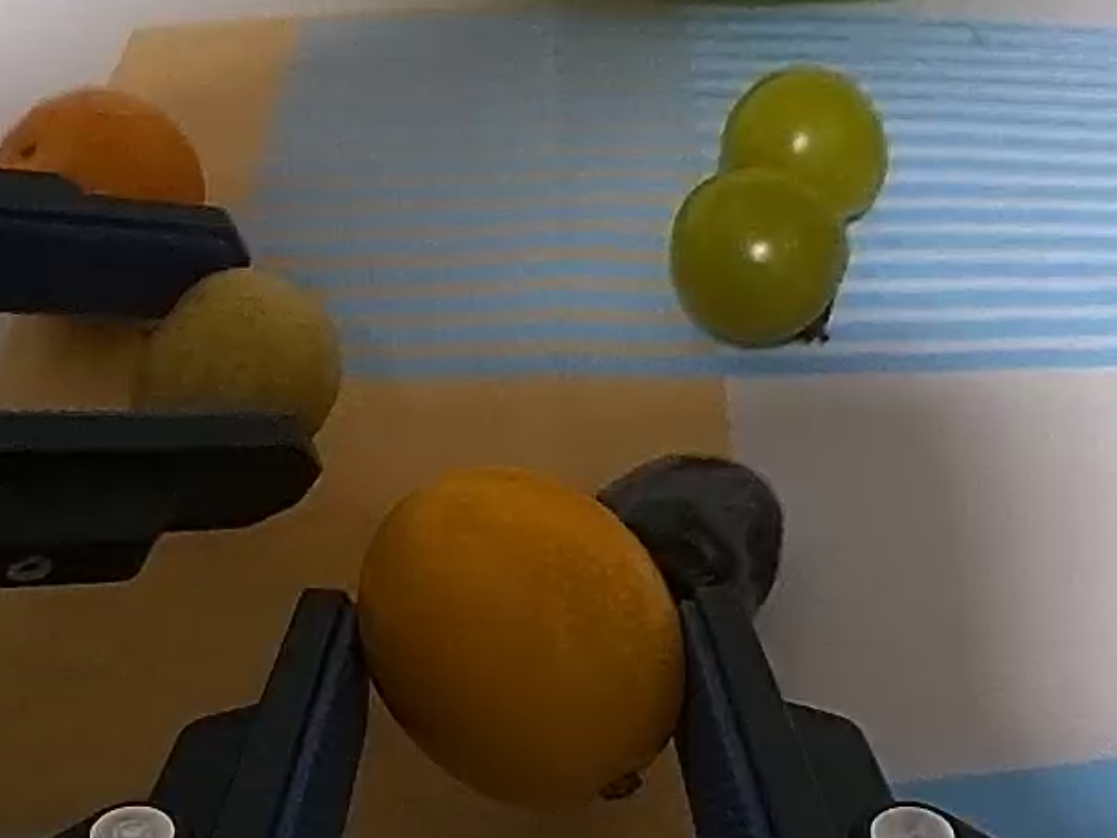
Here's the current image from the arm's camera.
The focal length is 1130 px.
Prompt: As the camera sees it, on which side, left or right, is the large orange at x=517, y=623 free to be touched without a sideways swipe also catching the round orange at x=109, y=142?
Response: right

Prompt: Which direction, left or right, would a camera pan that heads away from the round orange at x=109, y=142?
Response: right

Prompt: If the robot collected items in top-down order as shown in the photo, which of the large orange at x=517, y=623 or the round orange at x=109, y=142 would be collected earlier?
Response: the round orange

